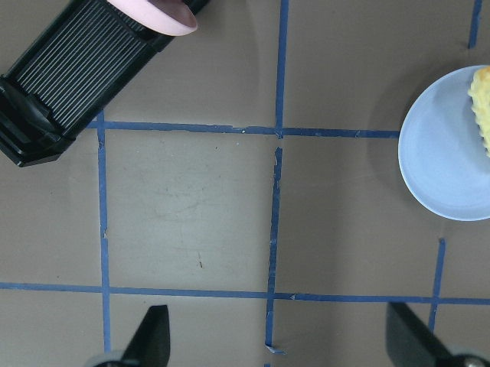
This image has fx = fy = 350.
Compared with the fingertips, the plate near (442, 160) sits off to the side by 0.249 m right.
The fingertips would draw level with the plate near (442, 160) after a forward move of 0.328 m.
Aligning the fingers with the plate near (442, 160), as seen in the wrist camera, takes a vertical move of 0.054 m up.
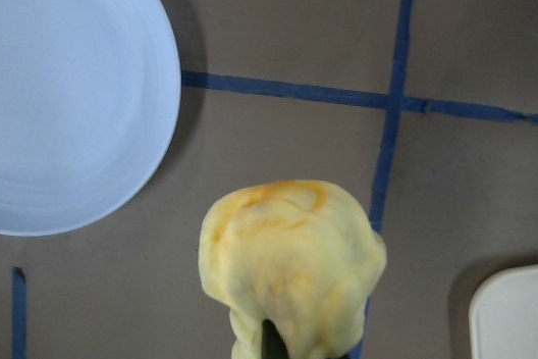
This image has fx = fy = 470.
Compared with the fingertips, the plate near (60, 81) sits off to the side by 0.144 m left.
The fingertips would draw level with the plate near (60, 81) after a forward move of 0.158 m.
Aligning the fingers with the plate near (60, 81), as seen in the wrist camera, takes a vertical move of 0.104 m up.
